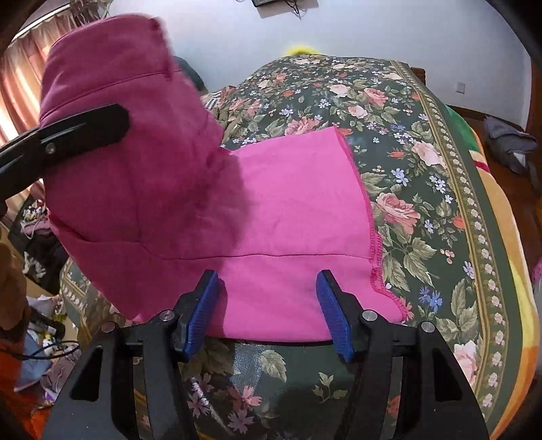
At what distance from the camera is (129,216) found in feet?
0.338

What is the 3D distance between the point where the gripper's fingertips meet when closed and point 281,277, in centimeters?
1.3

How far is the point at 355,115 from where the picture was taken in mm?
295

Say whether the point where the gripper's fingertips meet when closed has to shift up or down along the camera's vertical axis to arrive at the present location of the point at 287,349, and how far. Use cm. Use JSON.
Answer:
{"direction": "down", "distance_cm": 2.8}

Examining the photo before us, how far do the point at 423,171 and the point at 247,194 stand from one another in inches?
8.75

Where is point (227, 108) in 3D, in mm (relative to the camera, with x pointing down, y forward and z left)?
(-371, 591, 119)

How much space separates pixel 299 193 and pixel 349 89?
12.01 inches

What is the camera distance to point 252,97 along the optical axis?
0.567 meters

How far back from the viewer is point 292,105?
348 mm

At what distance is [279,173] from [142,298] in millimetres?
156

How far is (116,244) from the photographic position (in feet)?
0.315

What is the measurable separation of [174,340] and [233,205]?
12.2 centimetres

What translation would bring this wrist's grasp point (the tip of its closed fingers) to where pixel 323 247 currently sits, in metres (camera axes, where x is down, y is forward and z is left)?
(-0.021, 0.003, -0.037)

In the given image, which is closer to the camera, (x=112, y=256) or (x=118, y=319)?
(x=112, y=256)

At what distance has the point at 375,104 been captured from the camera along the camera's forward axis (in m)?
0.292

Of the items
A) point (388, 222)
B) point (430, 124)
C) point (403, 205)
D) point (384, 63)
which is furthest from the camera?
point (384, 63)

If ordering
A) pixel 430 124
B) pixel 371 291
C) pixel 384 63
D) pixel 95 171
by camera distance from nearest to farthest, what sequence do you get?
1. pixel 95 171
2. pixel 371 291
3. pixel 430 124
4. pixel 384 63

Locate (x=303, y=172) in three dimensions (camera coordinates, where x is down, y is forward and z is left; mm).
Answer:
(-48, 189, -36)

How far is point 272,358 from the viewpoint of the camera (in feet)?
0.297

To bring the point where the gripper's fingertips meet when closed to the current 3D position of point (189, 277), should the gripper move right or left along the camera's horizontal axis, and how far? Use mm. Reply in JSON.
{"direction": "left", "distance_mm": 50}

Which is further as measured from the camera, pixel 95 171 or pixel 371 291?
pixel 371 291

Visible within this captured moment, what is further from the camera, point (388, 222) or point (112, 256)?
point (388, 222)

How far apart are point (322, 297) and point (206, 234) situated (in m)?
0.093

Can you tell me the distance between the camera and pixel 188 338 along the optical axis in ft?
0.217

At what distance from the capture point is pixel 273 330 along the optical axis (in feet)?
0.317

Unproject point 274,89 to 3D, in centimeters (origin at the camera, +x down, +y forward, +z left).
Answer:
(-42.1, 55.4, -3.0)

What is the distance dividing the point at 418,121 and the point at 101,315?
492mm
